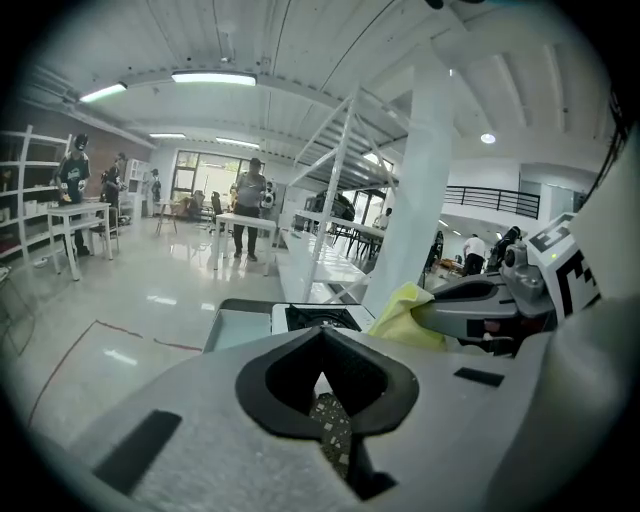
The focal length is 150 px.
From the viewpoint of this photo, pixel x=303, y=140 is 347 cm away.
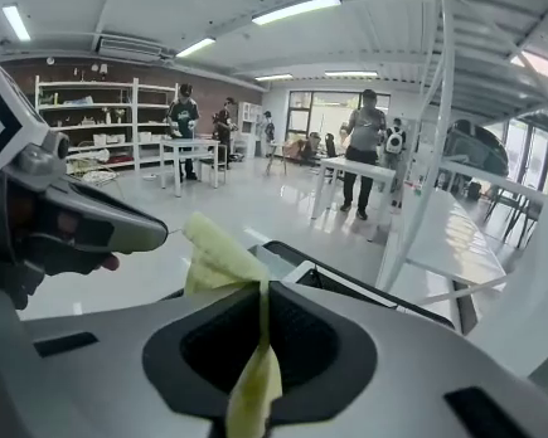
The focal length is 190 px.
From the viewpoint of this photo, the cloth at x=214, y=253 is 11 cm away.
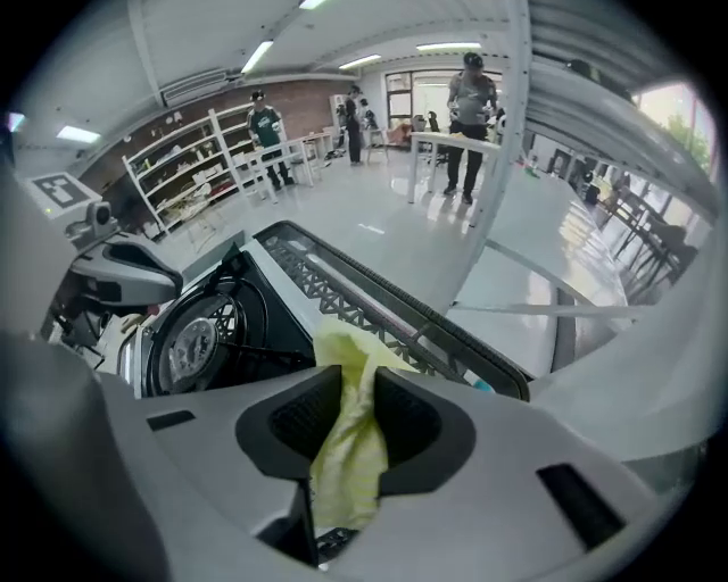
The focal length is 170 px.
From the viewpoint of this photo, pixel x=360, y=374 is 10 cm away.
